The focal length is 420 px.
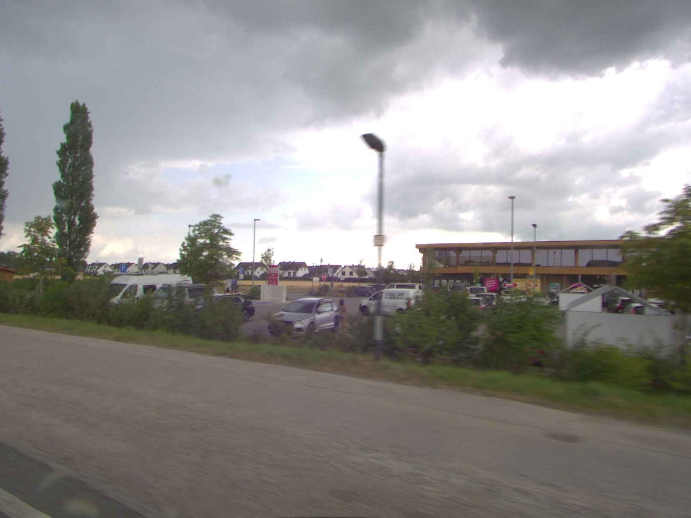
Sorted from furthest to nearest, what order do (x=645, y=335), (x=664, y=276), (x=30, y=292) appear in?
(x=30, y=292) → (x=645, y=335) → (x=664, y=276)

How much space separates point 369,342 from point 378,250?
173 inches

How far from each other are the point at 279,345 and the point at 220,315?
2.11m

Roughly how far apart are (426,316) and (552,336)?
10.6ft

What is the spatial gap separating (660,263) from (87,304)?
20.1m

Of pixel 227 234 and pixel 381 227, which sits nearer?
pixel 381 227

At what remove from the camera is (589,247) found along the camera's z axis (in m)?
64.2

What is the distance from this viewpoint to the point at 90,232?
38811mm

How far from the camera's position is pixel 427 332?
10.2 m

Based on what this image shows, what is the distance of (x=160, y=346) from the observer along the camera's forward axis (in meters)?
9.74

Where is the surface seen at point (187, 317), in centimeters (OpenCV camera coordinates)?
(-574, 206, 1511)

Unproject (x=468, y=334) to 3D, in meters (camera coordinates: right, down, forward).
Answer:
(3.16, 1.89, 11.09)

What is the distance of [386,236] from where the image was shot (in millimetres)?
7921

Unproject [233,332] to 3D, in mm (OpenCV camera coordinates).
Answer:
(-3612, 2282, 13531)

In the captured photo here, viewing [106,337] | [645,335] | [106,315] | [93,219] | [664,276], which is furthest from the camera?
[93,219]

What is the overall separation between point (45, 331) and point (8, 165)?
29721 millimetres

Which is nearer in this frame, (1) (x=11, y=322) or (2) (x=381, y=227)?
(2) (x=381, y=227)

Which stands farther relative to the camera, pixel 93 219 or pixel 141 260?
pixel 93 219

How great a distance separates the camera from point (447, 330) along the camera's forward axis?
10.5m

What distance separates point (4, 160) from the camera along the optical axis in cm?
3281

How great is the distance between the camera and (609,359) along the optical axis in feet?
27.2

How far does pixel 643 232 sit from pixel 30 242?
27.8 metres

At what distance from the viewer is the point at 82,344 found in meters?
9.79
